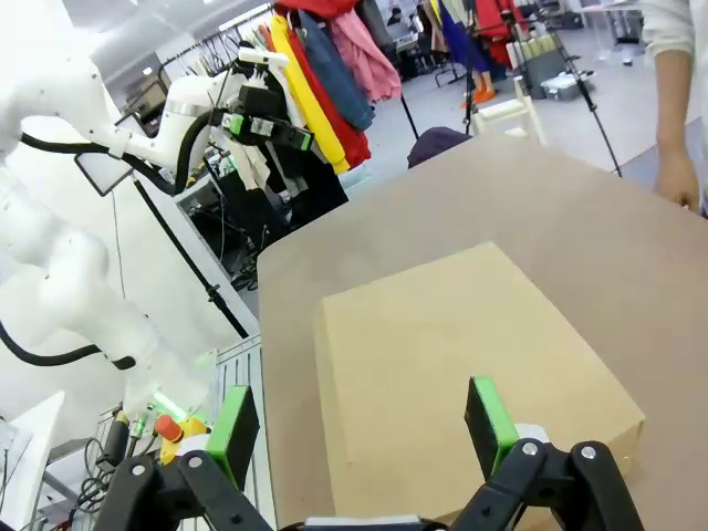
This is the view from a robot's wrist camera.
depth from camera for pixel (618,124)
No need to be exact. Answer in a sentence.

Pixel (618,124) appears at a camera distance of 255 cm.

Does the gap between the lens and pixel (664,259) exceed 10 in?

yep

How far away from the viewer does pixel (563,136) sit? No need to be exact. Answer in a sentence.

In this image, the depth of pixel (563,136) is roughly 265 cm.

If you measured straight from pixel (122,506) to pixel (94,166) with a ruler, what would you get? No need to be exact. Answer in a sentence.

The estimated distance from pixel (94,166) to pixel (122,506) is 92 cm.

